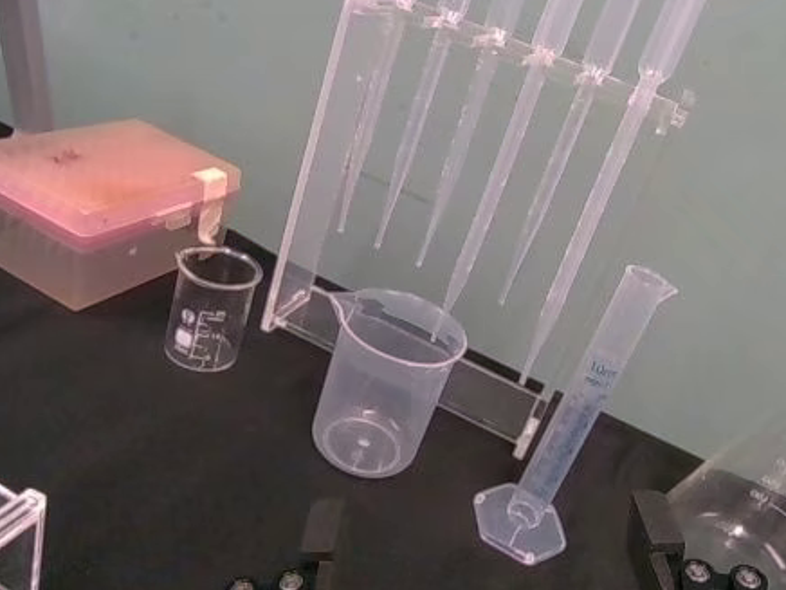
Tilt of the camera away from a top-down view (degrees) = 61
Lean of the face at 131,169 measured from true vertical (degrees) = 90
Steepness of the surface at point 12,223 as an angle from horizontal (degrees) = 87
